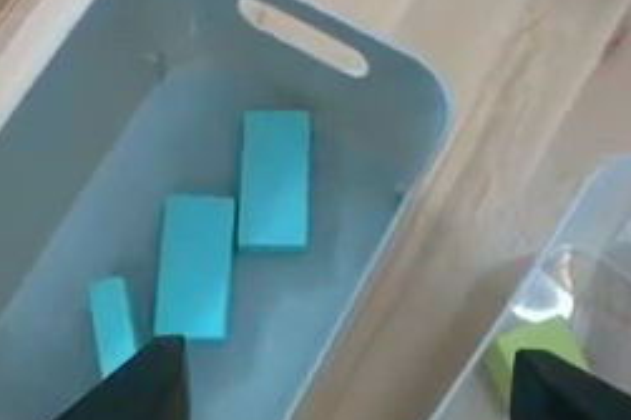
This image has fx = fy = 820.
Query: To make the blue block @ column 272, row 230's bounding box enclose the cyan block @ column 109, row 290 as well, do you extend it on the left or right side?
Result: Left.
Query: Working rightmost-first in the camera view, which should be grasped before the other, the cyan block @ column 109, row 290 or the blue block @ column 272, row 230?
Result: The blue block.
